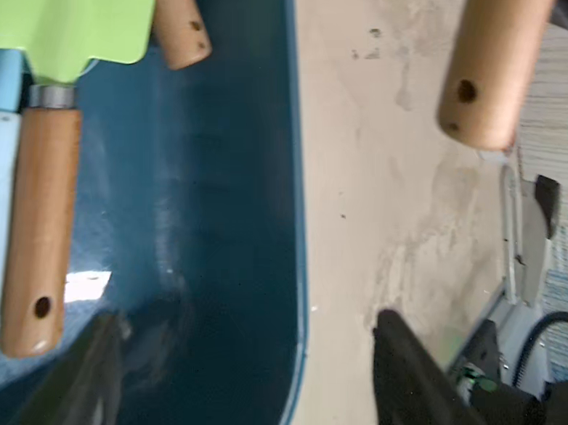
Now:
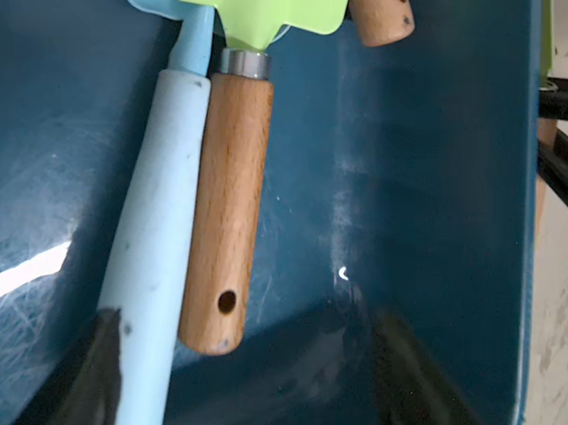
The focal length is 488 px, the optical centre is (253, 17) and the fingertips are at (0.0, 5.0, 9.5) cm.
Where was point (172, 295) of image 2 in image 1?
out of view
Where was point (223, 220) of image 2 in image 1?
[35, 236]
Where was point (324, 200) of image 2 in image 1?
[148, 208]
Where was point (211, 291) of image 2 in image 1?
[26, 301]
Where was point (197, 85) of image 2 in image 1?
[4, 120]
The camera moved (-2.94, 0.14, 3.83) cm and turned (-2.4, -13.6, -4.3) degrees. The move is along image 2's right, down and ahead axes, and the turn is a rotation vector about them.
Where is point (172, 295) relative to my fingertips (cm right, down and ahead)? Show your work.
Match in image 1: out of view, so can't triangulate
Depth ≈ 14.3 cm
Right of the camera ≈ -2.4 cm
Down from the camera ≈ 7.7 cm
Offset = (right, down, depth) - fingertips = (-2.4, 7.7, 14.3) - (0.0, 5.0, 9.5) = (-2.4, 2.7, 4.8) cm
Would the fingertips close on that exact spot? no
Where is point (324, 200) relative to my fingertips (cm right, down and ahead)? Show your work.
Match in image 1: (148, 208)
Lens distortion: small
Without the rotation = (148, 208) rotated by (2.4, 13.6, 4.3) degrees = (253, 177)
Shift in x = 253 - 324 = -71 px
Pixels from centre = 253 - 253 = 0 px
Depth = (focal length × move right - pixels from centre × move ahead) / shift = (488 × (-2.94) - 0 × 3.83) / (-71) = (-1434.72 - 0) / (-71) = -1434.72 / (-71) = 20.2 cm
Right of the camera ≈ 2.9 cm
Down from the camera ≈ 7.1 cm
Offset = (right, down, depth) - fingertips = (2.9, 7.1, 20.2) - (0.0, 5.0, 9.5) = (2.9, 2.1, 10.7) cm
Would the fingertips close on that exact spot? no
